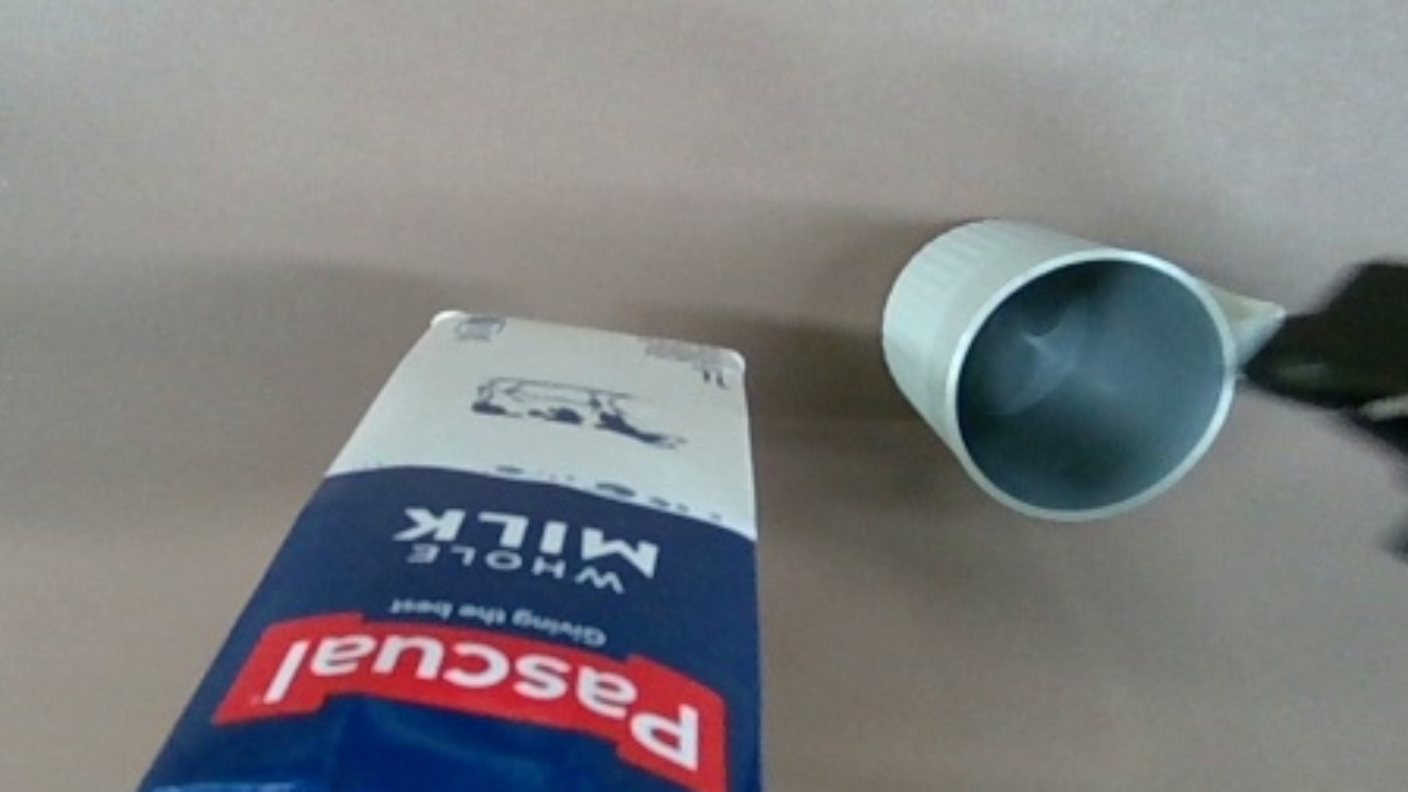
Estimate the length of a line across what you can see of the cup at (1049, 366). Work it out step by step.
True span ≈ 11.3 cm
Edges: (888, 299), (1215, 436)
Span in pixels = √((1215 − 888)² + (436 − 299)²) = 355 px
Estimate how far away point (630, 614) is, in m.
0.151
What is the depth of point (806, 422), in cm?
45.6
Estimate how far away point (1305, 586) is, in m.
0.468
